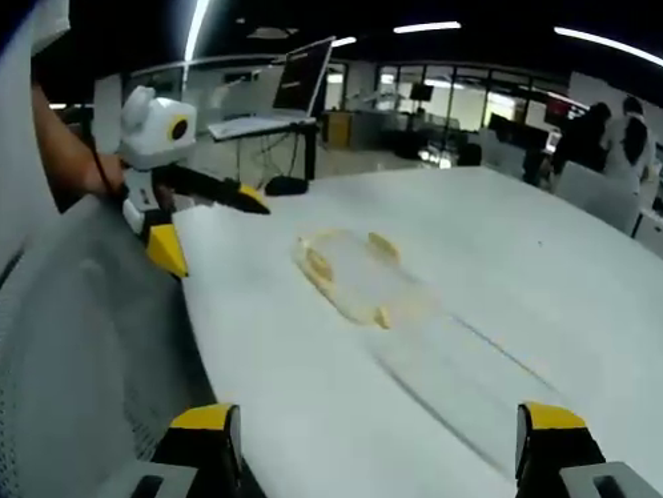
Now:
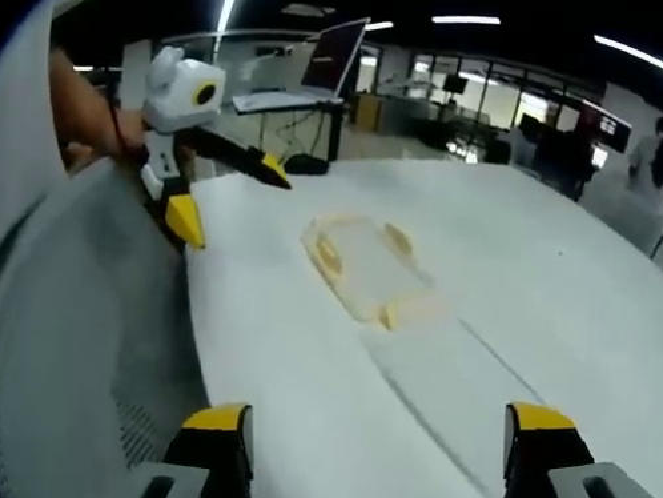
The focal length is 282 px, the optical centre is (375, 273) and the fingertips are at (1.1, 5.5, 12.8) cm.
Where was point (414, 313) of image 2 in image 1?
[407, 312]
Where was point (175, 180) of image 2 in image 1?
[155, 211]
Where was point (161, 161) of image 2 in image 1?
[141, 196]
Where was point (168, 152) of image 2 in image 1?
[147, 187]
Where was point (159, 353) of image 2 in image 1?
[166, 367]
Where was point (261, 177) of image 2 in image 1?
[240, 206]
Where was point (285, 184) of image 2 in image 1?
[264, 210]
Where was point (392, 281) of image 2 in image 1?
[381, 285]
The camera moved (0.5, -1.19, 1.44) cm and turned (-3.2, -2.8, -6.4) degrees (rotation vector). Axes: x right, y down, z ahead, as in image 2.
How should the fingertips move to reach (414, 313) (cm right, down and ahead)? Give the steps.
Same point in image 1: (407, 312)
Lens distortion: small
Without the rotation = (407, 312) rotated by (3.2, 2.8, 6.4) degrees = (417, 300)
Shift in y = 300 - 313 = -13 px
Pixels from centre = 300 - 273 = 27 px
Depth = (focal length * move down - pixels from centre * move ahead) / shift = (282 * (-1.19) - 27 * 1.44) / (-13) = (-335.58 - 38.88) / (-13) = -374.46 / (-13) = 28.8 cm
Right of the camera = (x - centre x) * depth / focal length = (414 - 375) * 28.8 / 282 = 4.0 cm
Down from the camera = (y - centre y) * depth / focal length = (313 - 273) * 28.8 / 282 = 4.1 cm
From the fingertips = (right, down, depth) - fingertips = (4.0, 4.1, 28.8) - (1.1, 5.5, 12.8) = (2.9, -1.4, 16.0) cm
Between the fingers? no
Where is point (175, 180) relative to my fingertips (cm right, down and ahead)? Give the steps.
Same point in image 1: (155, 211)
Lens distortion: too large to triangulate
Estimated depth ~ 18.8 cm
Right of the camera ~ -17.2 cm
Down from the camera ~ -8.0 cm
From the fingertips = (right, down, depth) - fingertips = (-17.2, -8.0, 18.8) - (1.1, 5.5, 12.8) = (-18.3, -13.5, 6.0) cm
Between the fingers? no
